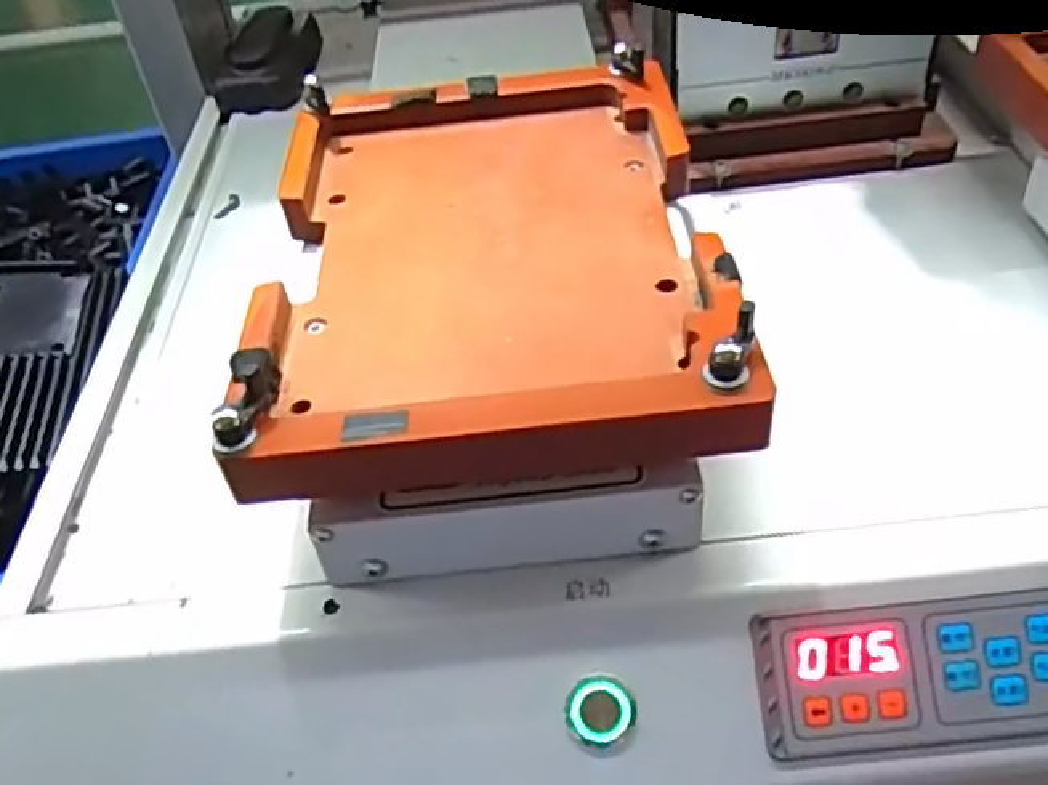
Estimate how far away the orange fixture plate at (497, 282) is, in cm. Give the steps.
Endpoints: (214, 416), (773, 413)
Physical size: about 20.8 cm
Size in pixels = sqrt((773 - 214)^2 + (416 - 413)^2) = 559 px
Focal length: about 930 px
Distance = focal length * physical size / size in pixels = 930 * 20.8 / 559 = 34.6 cm
